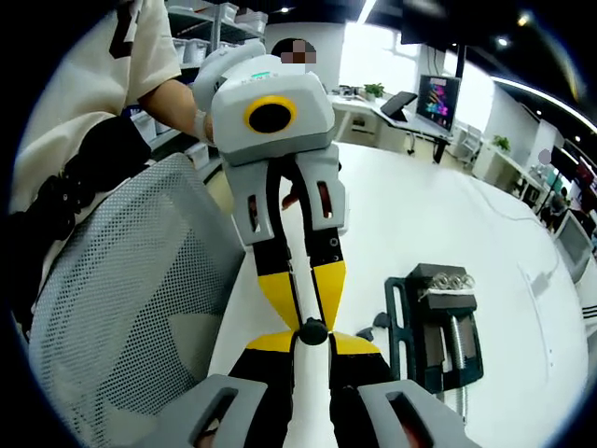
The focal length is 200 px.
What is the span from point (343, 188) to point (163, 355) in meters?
0.24

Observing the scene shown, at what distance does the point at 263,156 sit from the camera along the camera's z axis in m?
0.12

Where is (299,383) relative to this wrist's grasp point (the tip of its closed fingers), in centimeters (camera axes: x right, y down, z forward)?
(-1.3, 7.5, 2.4)

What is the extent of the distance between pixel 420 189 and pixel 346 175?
0.19 m

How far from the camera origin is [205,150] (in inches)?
65.39

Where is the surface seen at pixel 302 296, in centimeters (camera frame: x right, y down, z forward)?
(-0.7, 6.6, 21.8)

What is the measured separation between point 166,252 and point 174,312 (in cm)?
6.7

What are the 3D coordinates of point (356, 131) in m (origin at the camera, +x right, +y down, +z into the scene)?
(0.898, -2.005, 3.266)

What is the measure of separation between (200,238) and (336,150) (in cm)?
18.2

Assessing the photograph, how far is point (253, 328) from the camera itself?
187 millimetres

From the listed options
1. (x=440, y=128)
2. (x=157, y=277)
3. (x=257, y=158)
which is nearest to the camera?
(x=257, y=158)

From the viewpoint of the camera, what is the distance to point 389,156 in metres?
0.55

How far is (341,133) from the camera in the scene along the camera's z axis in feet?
5.89

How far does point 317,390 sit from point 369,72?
458.3 cm

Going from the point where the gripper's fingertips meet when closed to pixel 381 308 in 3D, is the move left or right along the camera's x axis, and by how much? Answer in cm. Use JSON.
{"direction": "right", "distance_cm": 8.1}

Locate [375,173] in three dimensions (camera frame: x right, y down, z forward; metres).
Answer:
(0.163, -0.158, 0.448)

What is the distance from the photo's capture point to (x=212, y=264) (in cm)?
22.9

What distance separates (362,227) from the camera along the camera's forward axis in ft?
1.00

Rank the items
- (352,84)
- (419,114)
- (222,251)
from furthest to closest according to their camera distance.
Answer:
(352,84) > (419,114) > (222,251)

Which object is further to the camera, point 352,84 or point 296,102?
point 352,84

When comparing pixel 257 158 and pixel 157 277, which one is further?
pixel 157 277

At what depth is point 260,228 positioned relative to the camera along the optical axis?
5.01 inches

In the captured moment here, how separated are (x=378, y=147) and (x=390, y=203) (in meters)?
2.69

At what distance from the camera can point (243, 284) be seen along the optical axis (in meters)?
0.22

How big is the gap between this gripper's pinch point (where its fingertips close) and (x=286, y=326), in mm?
77

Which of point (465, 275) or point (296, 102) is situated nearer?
point (296, 102)

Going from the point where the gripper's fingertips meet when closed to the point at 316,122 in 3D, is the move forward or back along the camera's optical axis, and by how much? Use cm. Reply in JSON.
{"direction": "back", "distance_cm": 2.7}
